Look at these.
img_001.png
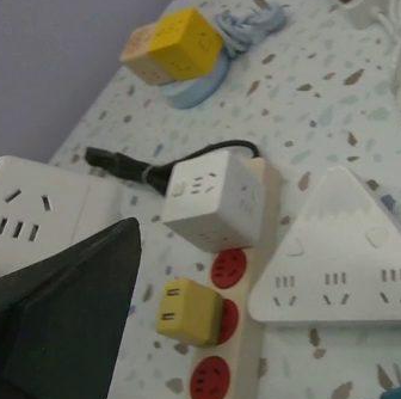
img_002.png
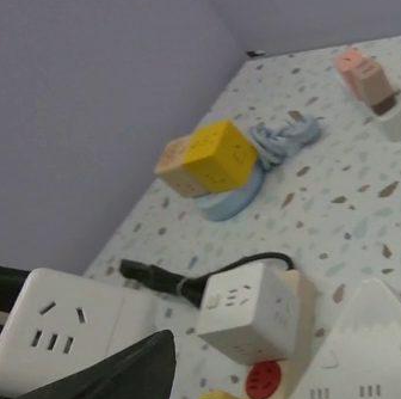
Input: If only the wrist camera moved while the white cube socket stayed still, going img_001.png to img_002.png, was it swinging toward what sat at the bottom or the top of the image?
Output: The top.
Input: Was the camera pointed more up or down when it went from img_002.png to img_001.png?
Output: Down.
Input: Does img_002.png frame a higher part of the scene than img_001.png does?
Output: Yes.
